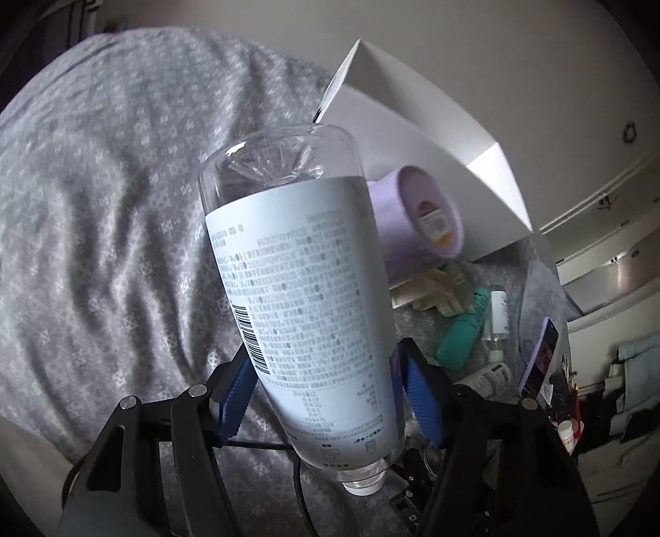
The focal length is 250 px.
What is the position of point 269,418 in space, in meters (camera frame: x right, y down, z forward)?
(-0.042, 0.108, 0.164)

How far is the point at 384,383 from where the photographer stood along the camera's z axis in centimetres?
8.9

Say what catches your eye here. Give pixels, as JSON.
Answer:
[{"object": "white box", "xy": [433, 136]}, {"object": "lilac cylinder", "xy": [412, 215]}, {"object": "clear bottle", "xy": [301, 298]}, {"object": "grey patterned bedspread", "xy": [103, 207]}]

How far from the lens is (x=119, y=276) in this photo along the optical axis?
0.148 metres

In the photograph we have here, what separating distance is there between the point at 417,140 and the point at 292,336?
17.8cm

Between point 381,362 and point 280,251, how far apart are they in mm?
54

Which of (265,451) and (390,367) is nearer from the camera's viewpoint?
(390,367)

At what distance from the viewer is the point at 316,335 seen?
78 millimetres

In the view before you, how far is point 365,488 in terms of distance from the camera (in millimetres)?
98

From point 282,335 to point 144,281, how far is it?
0.483 ft

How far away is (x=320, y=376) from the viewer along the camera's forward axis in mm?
80

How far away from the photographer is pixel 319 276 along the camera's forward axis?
76 mm

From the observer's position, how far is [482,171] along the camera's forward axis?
34.8cm

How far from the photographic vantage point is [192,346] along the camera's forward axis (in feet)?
0.527

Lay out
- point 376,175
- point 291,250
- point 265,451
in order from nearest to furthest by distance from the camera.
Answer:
point 291,250 → point 265,451 → point 376,175

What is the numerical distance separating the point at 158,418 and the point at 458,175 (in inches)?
10.05

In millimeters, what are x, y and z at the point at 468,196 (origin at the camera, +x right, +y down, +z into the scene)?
(135, -73, 210)

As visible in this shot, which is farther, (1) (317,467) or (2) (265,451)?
(2) (265,451)
